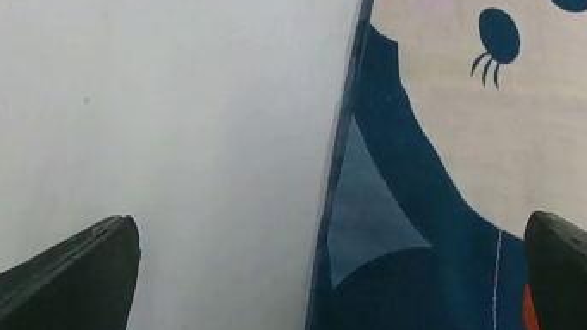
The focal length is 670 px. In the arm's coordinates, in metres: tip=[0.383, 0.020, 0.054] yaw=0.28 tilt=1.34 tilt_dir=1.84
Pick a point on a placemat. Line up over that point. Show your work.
Placemat: at (493, 90)
Where the gripper would land: (322, 276)
Gap right in the picture ≈ 0.051 m
Gap up in the picture ≈ 0.057 m
Picture right, in the arm's axes = (cos(yaw), sin(yaw)) = (cos(0.28), sin(0.28)) = (0.961, 0.276)
Picture up, in the arm's axes = (-sin(yaw), cos(yaw)) = (-0.276, 0.961)
Move = gap right × picture right + gap up × picture up = 0.051 × (0.961, 0.276) + 0.057 × (-0.276, 0.961) = (0.033, 0.069) m
Goal = tip + move = (0.383, 0.020) + (0.033, 0.069) = (0.416, 0.089) m
Length of the move = √(0.033² + 0.069²) = 0.076 m
Already lined up (within 0.02 m)? 0.076 ≥ 0.02, so no
